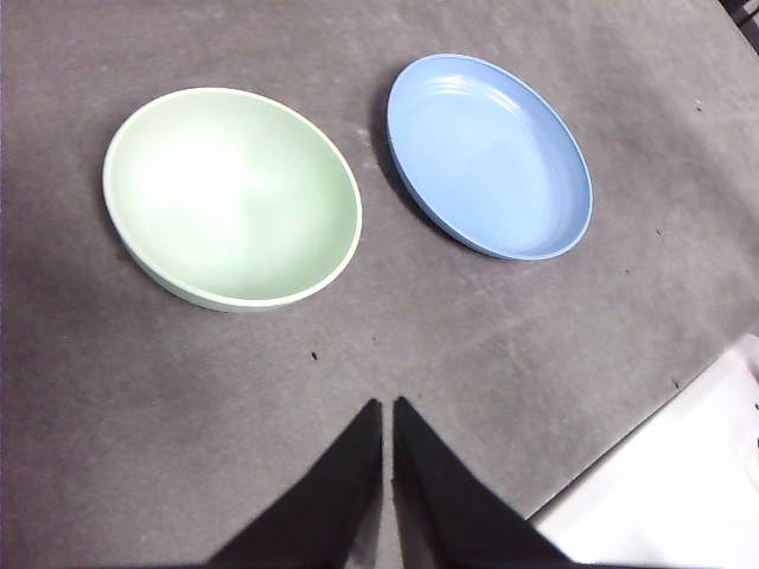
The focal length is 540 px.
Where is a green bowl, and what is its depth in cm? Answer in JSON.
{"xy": [233, 200], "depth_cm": 34.4}
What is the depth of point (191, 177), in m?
0.33
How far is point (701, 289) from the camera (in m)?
0.54
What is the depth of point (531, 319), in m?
0.42
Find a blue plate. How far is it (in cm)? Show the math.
Pixel: (489, 160)
Edges: (401, 72), (573, 244)
Size in the image = sqrt((573 - 401)^2 + (244 - 72)^2) = 243 px
Physical size: about 19.9 cm
Depth = focal length * physical size / size in the image = 540 * 19.9 / 243 = 44.2 cm
